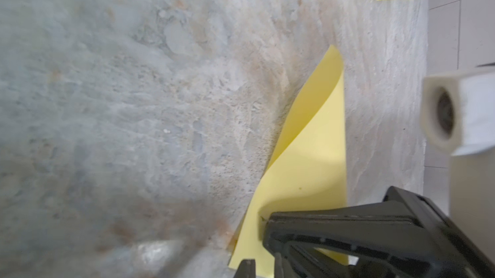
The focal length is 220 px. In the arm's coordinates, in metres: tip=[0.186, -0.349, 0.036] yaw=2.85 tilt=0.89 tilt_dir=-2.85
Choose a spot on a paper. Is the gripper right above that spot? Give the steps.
Paper: pixel (316, 156)
Going straight down, the gripper lands at: (233, 246)
Gap right in the picture ~ 0.057 m
Gap up in the picture ~ 0.038 m
Picture right, in the arm's axes = (cos(yaw), sin(yaw)) = (cos(2.85), sin(2.85)) = (-0.958, 0.287)
Picture up, in the arm's axes = (-sin(yaw), cos(yaw)) = (-0.287, -0.958)
Move = gap right * picture right + gap up * picture up = 0.057 * (-0.958, 0.287) + 0.038 * (-0.287, -0.958) = (-0.066, -0.020) m
Goal = tip + move = (0.186, -0.349) + (-0.066, -0.020) = (0.120, -0.369) m
Distance to move = sqrt((-0.066)**2 + (-0.020)**2) = 0.069 m
Lined up (within 0.02 m)? 0.069 >= 0.02, so no
